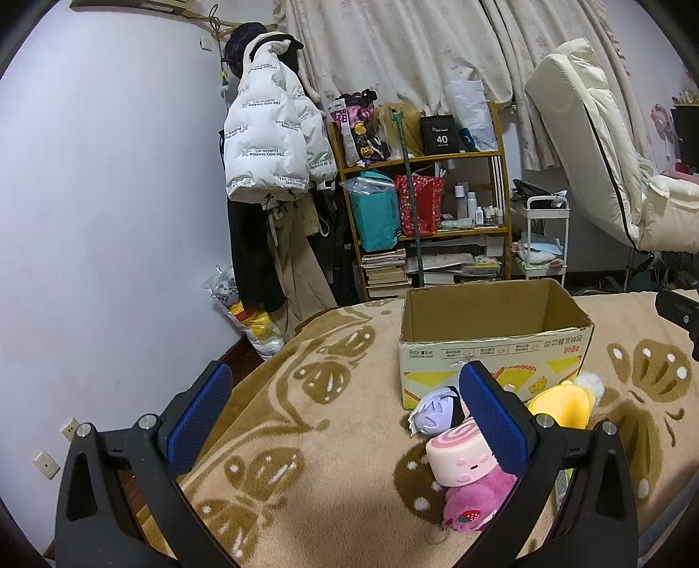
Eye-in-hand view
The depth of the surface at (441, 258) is 114.6 centimeters.
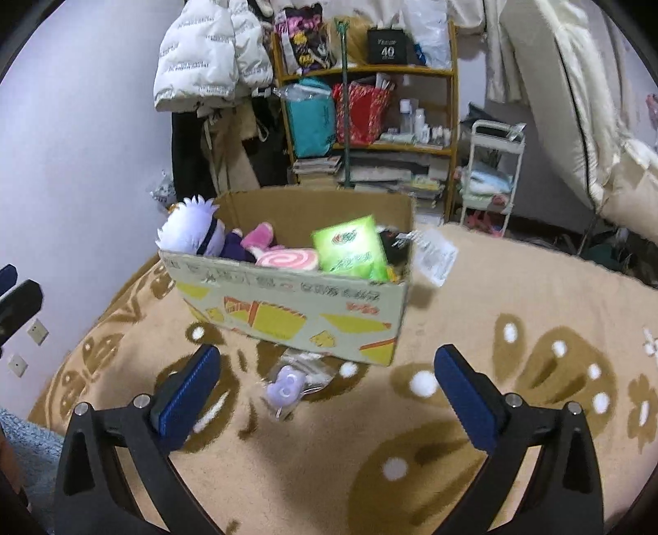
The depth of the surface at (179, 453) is 16.8 centimeters.
